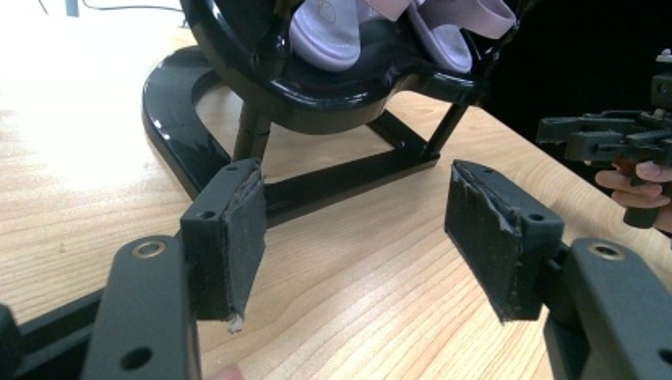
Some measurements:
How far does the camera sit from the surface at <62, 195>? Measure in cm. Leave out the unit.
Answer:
19.9
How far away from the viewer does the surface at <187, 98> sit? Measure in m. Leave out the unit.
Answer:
0.291
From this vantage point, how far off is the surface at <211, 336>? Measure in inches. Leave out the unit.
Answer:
6.8
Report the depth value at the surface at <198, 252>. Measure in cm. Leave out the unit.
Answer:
7.6
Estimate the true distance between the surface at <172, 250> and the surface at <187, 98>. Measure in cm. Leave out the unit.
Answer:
25.5
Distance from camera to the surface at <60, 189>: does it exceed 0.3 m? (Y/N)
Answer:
N
